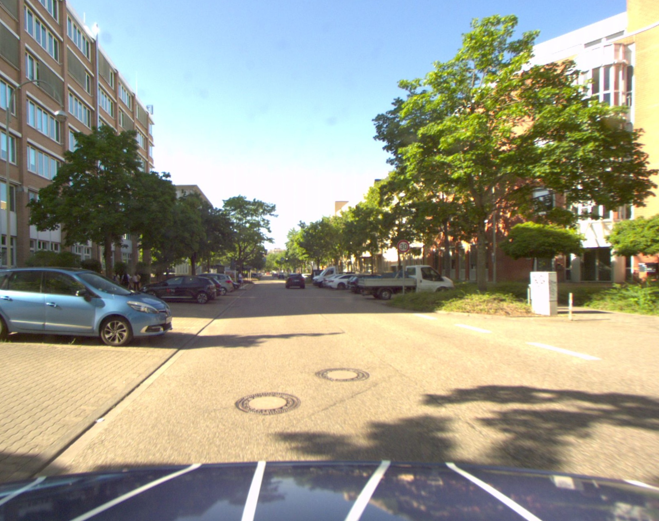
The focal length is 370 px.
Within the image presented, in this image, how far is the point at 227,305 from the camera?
60.4 feet

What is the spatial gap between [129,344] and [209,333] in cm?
320

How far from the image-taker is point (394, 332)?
9900mm

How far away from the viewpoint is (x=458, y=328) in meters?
10.8

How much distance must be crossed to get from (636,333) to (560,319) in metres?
2.26

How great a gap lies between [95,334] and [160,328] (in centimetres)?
130

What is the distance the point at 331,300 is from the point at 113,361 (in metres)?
14.8

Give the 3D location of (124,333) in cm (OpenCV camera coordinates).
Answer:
(-426, 150, 687)

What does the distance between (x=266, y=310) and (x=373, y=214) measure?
2399 cm

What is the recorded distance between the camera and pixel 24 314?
21.3 feet

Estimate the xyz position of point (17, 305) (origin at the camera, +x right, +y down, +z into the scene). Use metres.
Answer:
(-6.48, 0.91, 6.51)

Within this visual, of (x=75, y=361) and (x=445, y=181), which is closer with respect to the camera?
(x=75, y=361)

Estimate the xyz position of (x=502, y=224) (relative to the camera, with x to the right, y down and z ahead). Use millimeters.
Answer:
(12693, -2653, 31338)

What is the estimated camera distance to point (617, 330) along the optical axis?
38.1 feet

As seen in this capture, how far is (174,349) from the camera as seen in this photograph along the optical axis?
304 inches

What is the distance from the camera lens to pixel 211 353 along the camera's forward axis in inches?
296

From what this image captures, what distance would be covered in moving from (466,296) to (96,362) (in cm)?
1337

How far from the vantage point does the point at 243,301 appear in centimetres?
2155

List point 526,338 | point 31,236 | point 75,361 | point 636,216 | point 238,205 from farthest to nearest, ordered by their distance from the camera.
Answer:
1. point 238,205
2. point 636,216
3. point 31,236
4. point 526,338
5. point 75,361

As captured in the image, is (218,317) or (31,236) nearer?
(218,317)

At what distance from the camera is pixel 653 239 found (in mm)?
22954

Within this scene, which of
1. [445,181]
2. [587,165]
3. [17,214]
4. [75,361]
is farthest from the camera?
[17,214]

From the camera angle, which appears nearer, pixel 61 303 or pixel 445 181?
pixel 61 303
